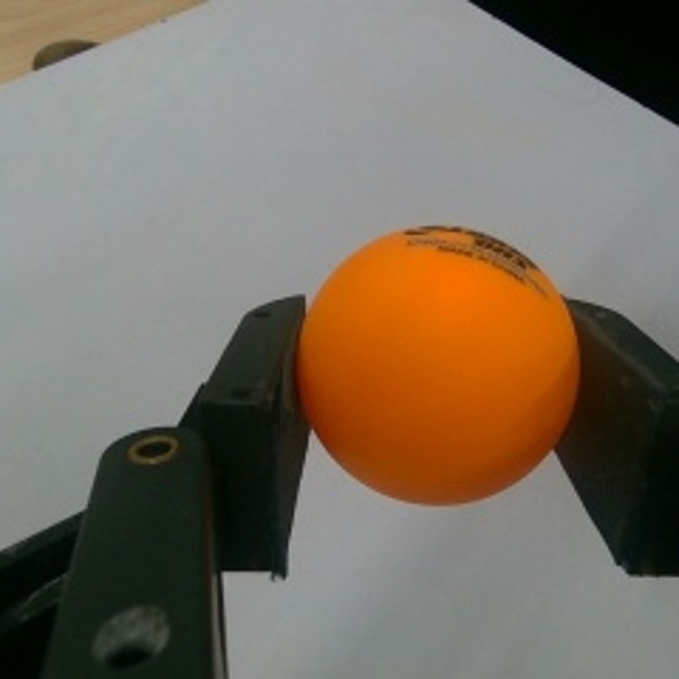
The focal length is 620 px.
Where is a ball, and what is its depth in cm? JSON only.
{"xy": [439, 366], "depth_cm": 8.1}
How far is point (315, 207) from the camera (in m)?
0.308
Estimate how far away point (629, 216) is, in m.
0.353
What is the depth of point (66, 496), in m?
0.211
